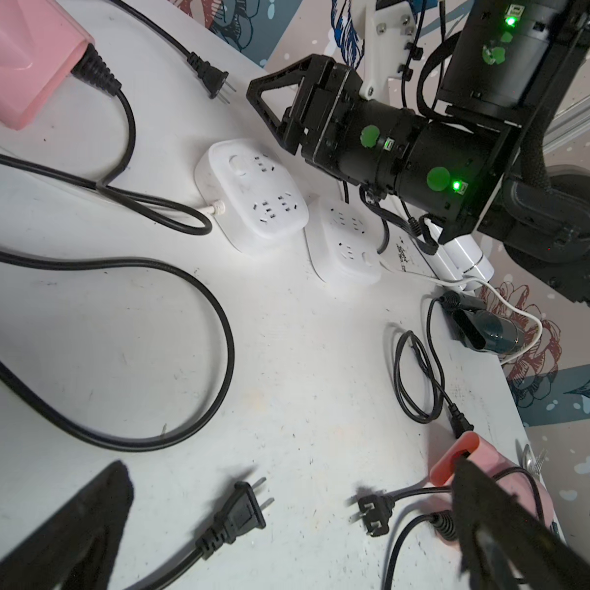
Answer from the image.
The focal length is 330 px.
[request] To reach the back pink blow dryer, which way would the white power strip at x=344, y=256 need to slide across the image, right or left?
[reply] left
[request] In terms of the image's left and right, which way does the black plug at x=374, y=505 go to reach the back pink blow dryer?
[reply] left
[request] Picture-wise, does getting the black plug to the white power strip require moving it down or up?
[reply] up
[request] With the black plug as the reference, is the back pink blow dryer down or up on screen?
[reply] up
